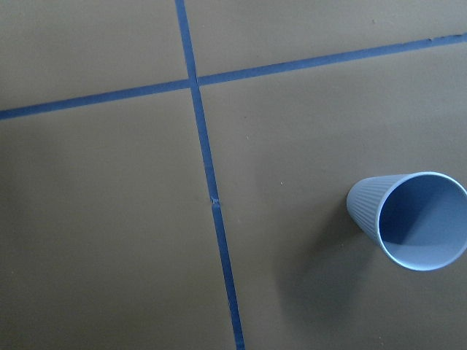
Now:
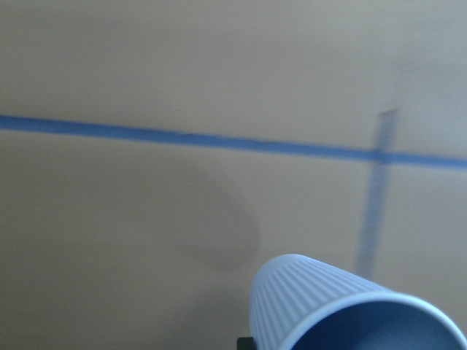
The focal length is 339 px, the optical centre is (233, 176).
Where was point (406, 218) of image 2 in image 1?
out of view
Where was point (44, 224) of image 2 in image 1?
[296, 140]
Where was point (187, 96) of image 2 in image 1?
[368, 41]
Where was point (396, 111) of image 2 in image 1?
out of view
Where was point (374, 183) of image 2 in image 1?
out of view
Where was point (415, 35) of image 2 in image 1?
out of view
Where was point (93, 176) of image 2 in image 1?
[319, 104]
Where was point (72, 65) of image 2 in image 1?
[296, 38]
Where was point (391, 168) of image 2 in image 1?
out of view
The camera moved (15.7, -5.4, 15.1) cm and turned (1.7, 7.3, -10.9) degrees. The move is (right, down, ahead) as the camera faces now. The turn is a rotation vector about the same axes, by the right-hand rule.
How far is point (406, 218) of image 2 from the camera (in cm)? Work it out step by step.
In image 1: out of view, so can't triangulate
Depth ≈ 27.5 cm
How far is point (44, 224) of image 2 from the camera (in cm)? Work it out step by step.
In image 1: (296, 140)
Lens distortion: small
Corrected for the turn = (296, 140) rotated by (-1.7, -7.3, 10.9) degrees = (257, 159)
Disparity in x = 257 - 44 = 213 px
Pixels from centre = 257 - 233 = 24 px
Depth = (focal length × move right - pixels from centre × move ahead) / disparity = (339 × 15.7 - 24 × 15.1) / 213 = (5322.3 - 362.4) / 213 = 4959.9 / 213 = 23.3 cm
